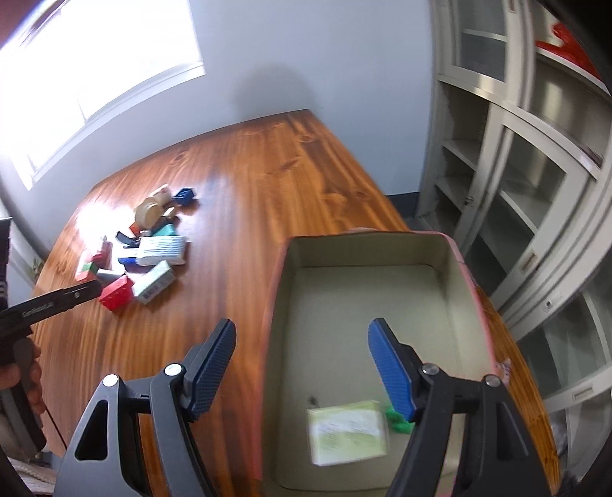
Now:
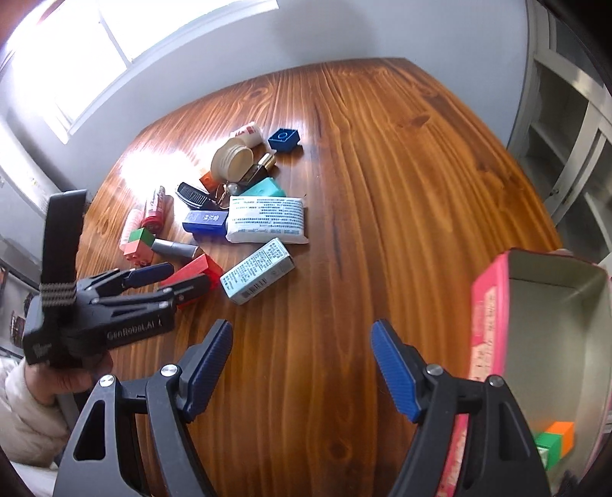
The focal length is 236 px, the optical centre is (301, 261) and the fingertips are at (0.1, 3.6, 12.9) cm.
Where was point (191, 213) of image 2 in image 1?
[122, 250]
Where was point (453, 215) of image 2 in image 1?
[287, 232]
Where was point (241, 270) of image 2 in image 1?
[143, 281]
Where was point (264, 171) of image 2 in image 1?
[167, 220]
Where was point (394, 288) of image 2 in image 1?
[232, 289]
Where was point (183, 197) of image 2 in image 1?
[119, 241]
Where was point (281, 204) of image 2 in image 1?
[171, 240]
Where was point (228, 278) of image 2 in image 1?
[136, 286]
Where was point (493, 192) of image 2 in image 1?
[332, 207]
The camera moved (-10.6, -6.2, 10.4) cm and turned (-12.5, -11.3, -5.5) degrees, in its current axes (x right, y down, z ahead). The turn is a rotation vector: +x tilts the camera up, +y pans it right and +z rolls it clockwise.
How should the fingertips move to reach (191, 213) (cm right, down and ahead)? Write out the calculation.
Same point in image 1: (122, 250)
Lens distortion: significant, but it mostly cancels in the depth
Corrected for the turn = (122, 250) rotated by (12.5, 11.3, 5.5) degrees = (185, 187)
Parallax in y = 187 - 213 = -26 px
Pixels from centre = 187 - 261 = -74 px
Depth = (focal length · move down - pixels from centre · move ahead) / parallax = (236 · (-6.2) - (-74) · 10.4) / (-26) = (-1463.2 - (-769.6)) / (-26) = -693.6 / (-26) = 26.7 cm
Right of the camera ≈ -13.7 cm
Down from the camera ≈ -6.0 cm
Offset = (right, down, depth) - fingertips = (-13.7, -6.0, 26.7) - (0.1, 3.6, 12.9) = (-13.8, -9.6, 13.8) cm
Is that point where the fingertips would close? no
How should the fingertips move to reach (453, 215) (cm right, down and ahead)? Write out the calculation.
Same point in image 1: (287, 232)
Lens distortion: too large to triangulate
Depth ≈ 20.4 cm
Right of the camera ≈ 15.8 cm
Down from the camera ≈ -4.7 cm
Offset = (right, down, depth) - fingertips = (15.8, -4.7, 20.4) - (0.1, 3.6, 12.9) = (15.7, -8.3, 7.5) cm
Is that point where the fingertips would close? no
